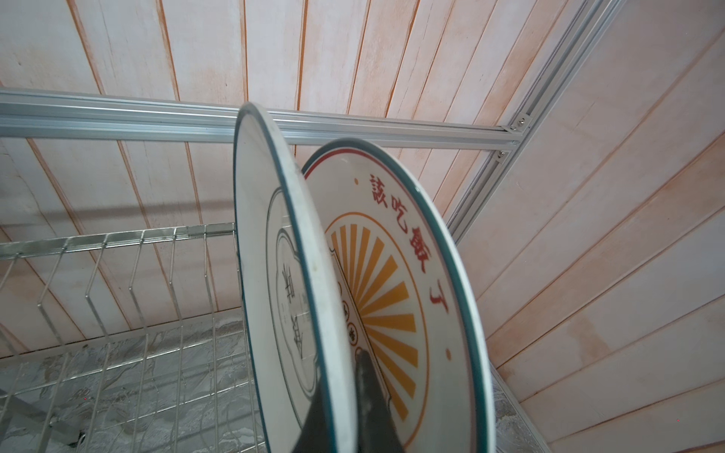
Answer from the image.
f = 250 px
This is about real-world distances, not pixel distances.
Prompt: What is the Euclidean distance between the spot at pixel 67,428 and the spot at pixel 488,320? A rough figure will do.
Response: 77 centimeters.

Prompt: Is the spot at pixel 505,151 located more distant from the camera compared to the spot at pixel 67,428? Write 1 for yes and 0 for no.
Response: 1

Prompt: Can you tell me which is farther away, the spot at pixel 328,270 or the spot at pixel 234,379?
Response: The spot at pixel 234,379.

